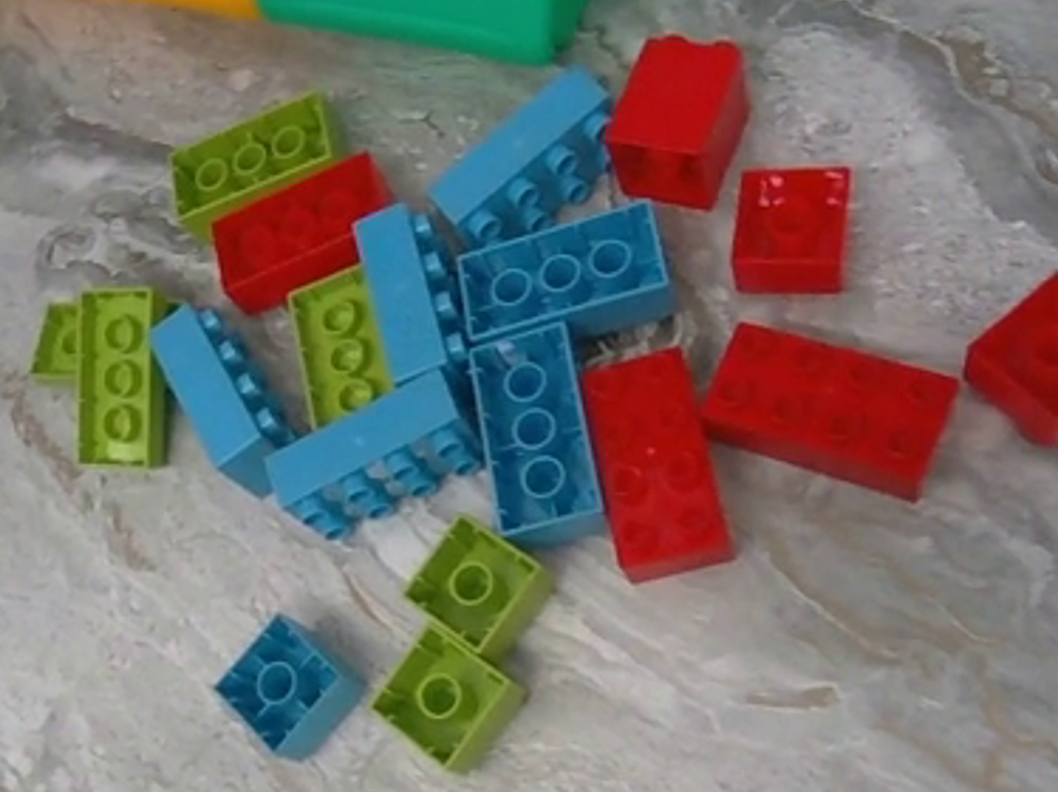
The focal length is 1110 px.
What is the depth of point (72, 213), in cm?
45.7
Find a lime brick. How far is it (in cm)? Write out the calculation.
Location: (451, 700)
Edges: (399, 664), (497, 736)
Span in the image = √((497 − 399)² + (736 − 664)²) = 122 px
Physical span ≈ 3.6 cm
Depth = focal length × physical span ÷ span in the image = 1110 × 3.6 ÷ 122 = 32.8 cm
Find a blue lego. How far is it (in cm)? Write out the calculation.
Location: (538, 168)
Edges: (459, 232), (613, 103)
Span in the image = √((613 − 459)² + (232 − 103)²) = 201 px
Physical span ≈ 6.4 cm
Depth = focal length × physical span ÷ span in the image = 1110 × 6.4 ÷ 201 = 35.3 cm
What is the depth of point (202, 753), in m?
0.365
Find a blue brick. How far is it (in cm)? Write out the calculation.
Location: (524, 374)
Edges: (516, 333), (556, 542)
Span in the image = √((556 − 516)² + (542 − 333)²) = 213 px
Physical span ≈ 6.8 cm
Depth = focal length × physical span ÷ span in the image = 1110 × 6.8 ÷ 213 = 35.4 cm
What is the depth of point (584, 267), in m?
0.357
